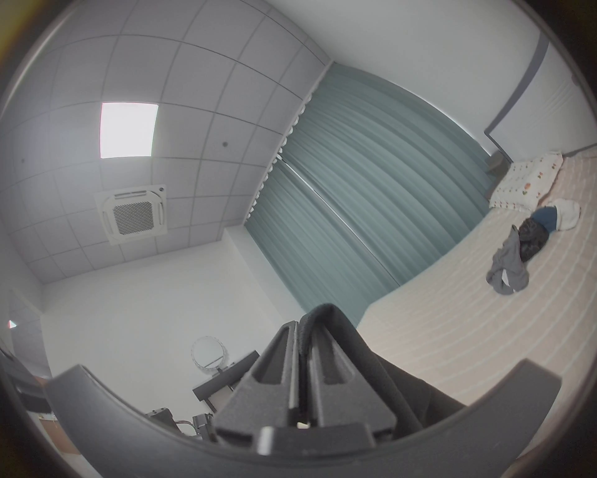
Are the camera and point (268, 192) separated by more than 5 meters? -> nope
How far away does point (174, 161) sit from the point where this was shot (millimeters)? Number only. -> 1479
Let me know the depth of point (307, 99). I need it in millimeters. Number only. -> 1845
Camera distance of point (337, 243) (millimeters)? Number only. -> 2086
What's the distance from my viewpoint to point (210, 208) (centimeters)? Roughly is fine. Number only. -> 244
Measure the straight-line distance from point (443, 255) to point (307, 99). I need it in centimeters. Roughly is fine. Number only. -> 261
